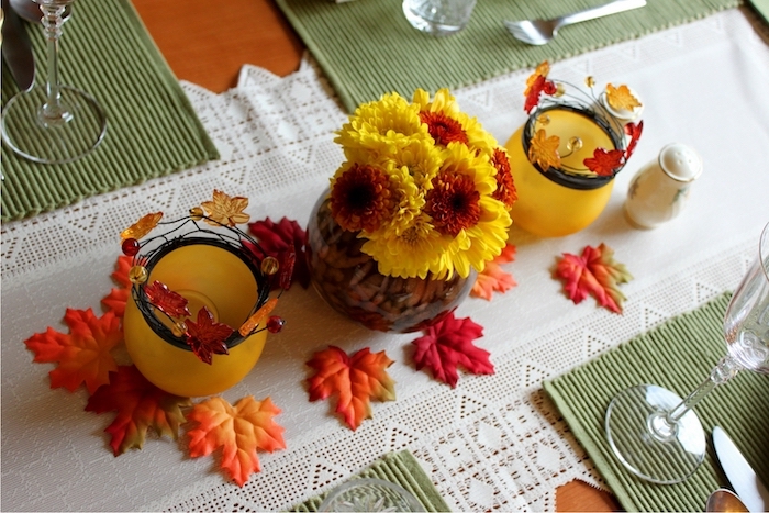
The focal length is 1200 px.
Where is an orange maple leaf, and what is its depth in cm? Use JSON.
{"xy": [136, 409], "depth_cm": 85.6}
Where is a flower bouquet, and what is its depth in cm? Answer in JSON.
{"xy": [409, 212], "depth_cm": 79.8}
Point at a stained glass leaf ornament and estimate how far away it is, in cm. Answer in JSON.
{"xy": [208, 336], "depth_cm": 77.9}
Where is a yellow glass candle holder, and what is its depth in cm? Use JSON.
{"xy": [198, 303], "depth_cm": 87.5}
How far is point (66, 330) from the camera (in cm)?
89.0
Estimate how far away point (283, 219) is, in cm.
96.9
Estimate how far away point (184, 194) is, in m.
0.976
